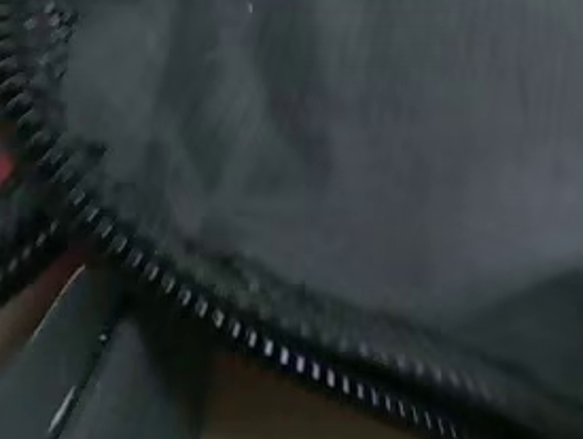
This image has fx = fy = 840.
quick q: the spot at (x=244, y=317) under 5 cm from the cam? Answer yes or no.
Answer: no
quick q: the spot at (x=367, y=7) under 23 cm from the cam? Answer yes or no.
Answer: yes
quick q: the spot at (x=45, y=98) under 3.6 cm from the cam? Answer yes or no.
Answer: no
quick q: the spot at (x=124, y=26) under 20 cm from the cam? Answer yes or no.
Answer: yes
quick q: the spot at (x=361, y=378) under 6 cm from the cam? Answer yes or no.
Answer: no
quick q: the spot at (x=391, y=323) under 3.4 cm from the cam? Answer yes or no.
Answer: no
